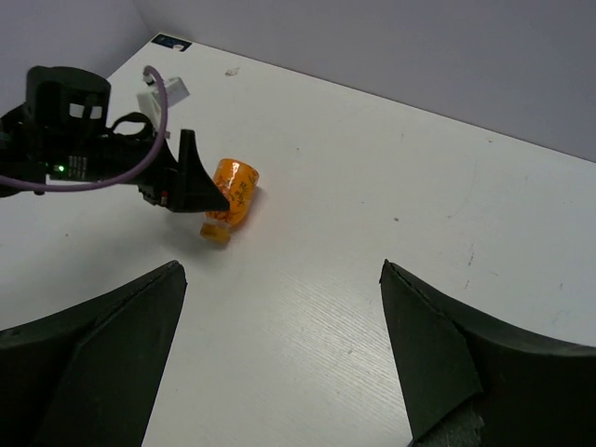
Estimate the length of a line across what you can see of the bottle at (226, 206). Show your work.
True size: about 11.7 cm
Endpoints: (215, 240), (241, 162)
Size in pixels = sqrt((241 - 215)^2 + (240 - 162)^2) = 82 px
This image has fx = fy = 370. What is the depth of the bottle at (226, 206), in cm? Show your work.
Distance from the camera = focal length * true size / size in pixels = 370 * 11.7 / 82 = 52.8 cm
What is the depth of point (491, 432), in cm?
7.0
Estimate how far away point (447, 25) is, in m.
0.487
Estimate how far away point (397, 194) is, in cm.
54.3
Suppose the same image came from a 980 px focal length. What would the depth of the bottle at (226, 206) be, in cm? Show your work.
Distance from the camera = focal length * true size / size in pixels = 980 * 11.7 / 82 = 139.8 cm
